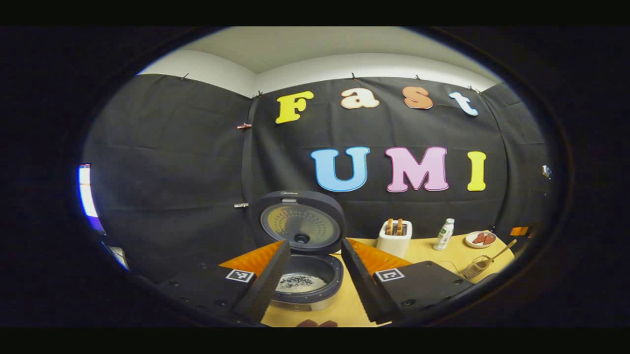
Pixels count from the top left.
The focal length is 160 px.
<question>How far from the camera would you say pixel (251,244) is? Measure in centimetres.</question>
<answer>113.0 cm</answer>
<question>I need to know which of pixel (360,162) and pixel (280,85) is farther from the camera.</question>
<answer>pixel (280,85)</answer>
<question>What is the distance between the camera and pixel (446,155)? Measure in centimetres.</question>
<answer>64.0 cm</answer>
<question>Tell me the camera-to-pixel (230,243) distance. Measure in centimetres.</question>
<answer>95.7 cm</answer>
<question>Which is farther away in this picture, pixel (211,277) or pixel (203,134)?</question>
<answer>pixel (203,134)</answer>
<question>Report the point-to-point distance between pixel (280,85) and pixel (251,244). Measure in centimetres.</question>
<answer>153.5 cm</answer>
